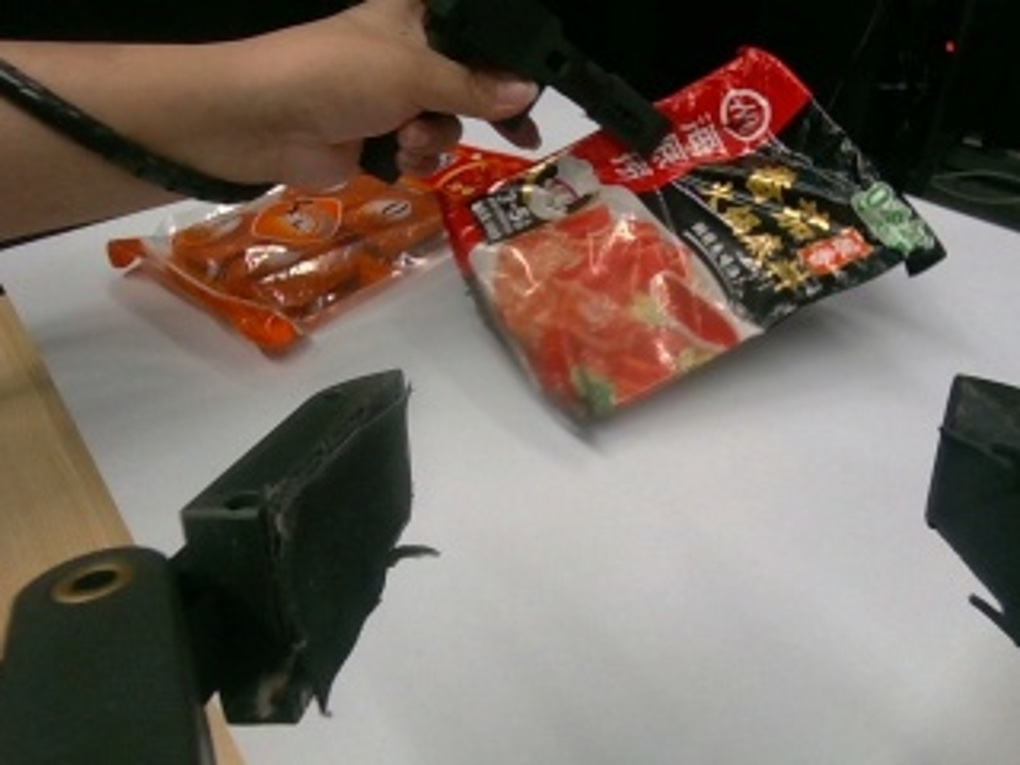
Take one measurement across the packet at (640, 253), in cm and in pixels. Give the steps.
True span: about 19.7 cm
Edges: (495, 325), (856, 149)
Span in the image = sqrt((856 - 495)^2 + (325 - 149)^2) = 402 px
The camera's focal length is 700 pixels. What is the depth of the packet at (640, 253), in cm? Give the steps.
Distance from the camera = focal length * true span / span in the image = 700 * 19.7 / 402 = 34.3 cm
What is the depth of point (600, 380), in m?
0.312
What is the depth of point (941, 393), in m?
0.332
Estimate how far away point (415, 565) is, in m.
0.265
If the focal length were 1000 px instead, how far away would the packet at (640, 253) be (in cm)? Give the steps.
Distance from the camera = focal length * true span / span in the image = 1000 * 19.7 / 402 = 49.0 cm
